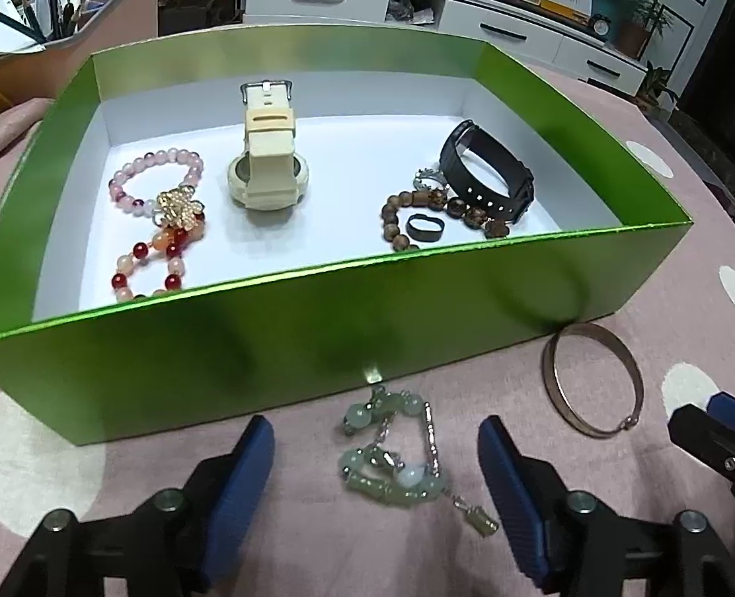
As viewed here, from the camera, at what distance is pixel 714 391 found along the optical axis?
0.591 ft

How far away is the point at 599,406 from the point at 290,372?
141mm

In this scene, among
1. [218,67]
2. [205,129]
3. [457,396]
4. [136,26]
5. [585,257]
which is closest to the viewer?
[585,257]

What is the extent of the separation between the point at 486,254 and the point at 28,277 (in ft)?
0.48

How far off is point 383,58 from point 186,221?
0.17m

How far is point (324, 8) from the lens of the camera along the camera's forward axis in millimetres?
1378

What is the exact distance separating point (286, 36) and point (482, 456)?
9.72 inches

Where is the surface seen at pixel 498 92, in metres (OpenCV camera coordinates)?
(0.093, -0.150, 0.257)

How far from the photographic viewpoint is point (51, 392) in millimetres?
86

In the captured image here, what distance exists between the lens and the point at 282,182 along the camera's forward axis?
17.4cm

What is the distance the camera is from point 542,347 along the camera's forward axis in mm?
179

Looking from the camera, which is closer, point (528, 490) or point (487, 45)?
point (528, 490)

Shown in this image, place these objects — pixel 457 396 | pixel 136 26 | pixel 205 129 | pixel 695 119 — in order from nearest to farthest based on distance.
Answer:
pixel 457 396, pixel 205 129, pixel 136 26, pixel 695 119

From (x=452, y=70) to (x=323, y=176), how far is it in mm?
139

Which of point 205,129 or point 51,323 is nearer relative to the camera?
point 51,323

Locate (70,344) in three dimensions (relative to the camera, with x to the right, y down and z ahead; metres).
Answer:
(-0.069, 0.010, 0.075)

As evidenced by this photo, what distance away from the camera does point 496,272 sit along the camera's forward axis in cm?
11.4

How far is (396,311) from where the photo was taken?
0.11 meters

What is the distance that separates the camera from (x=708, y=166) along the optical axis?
177.0cm

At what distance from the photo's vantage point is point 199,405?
0.392ft

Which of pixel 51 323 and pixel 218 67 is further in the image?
pixel 218 67

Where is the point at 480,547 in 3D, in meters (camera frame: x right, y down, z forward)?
(0.040, 0.088, 0.120)

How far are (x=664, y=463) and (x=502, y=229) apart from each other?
5.94 inches
